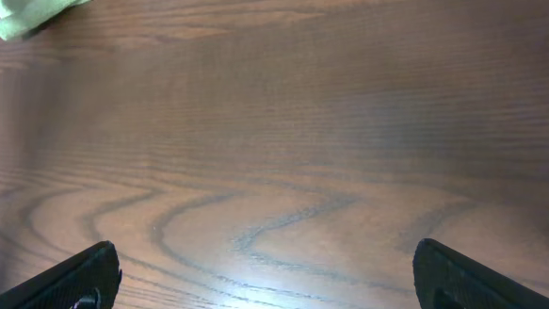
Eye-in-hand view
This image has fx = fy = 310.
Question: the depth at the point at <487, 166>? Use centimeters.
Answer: 23.0 centimeters

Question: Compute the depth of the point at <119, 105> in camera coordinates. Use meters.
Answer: 0.366 meters

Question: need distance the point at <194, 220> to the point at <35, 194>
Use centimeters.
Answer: 24.3 centimeters

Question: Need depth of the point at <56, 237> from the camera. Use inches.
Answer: 13.7 inches

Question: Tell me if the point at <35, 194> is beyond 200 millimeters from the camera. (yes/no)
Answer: Yes

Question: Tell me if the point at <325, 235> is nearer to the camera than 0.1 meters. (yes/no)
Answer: No

